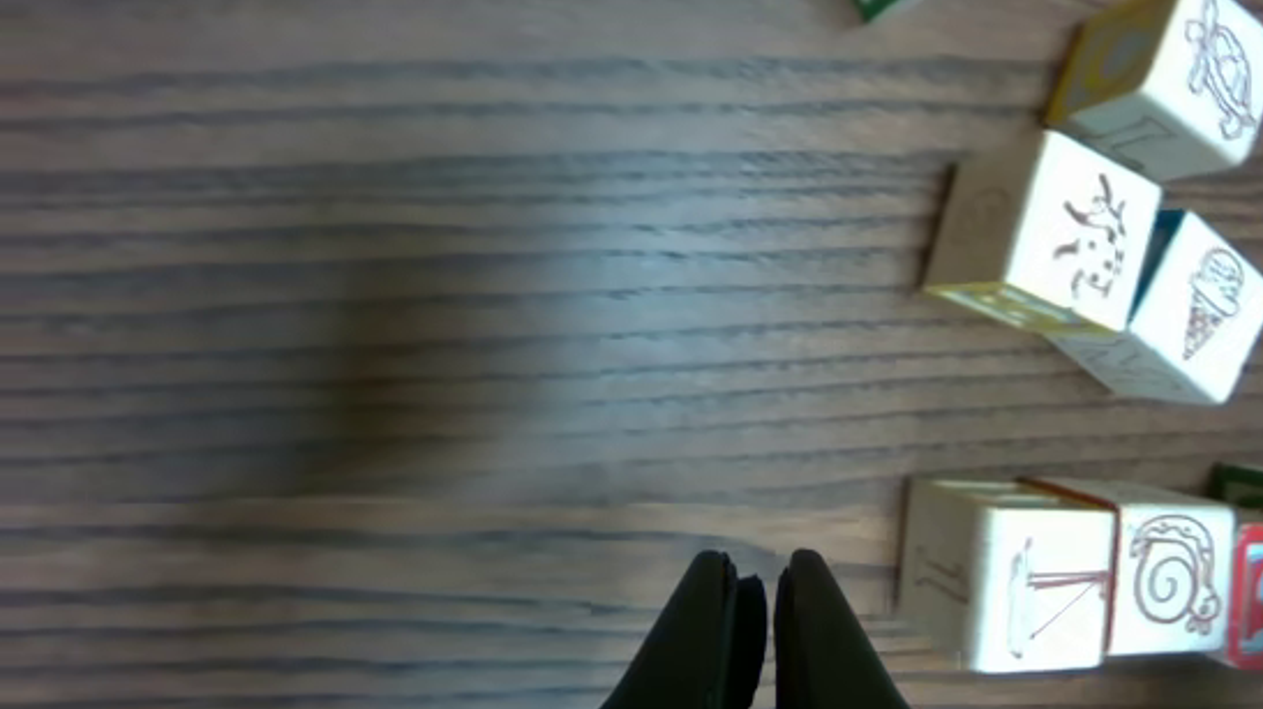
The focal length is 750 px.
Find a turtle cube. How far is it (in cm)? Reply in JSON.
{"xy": [1178, 63], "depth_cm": 14.8}
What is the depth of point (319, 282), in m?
0.127
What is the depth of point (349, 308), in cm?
12.9
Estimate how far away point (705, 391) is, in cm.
14.9
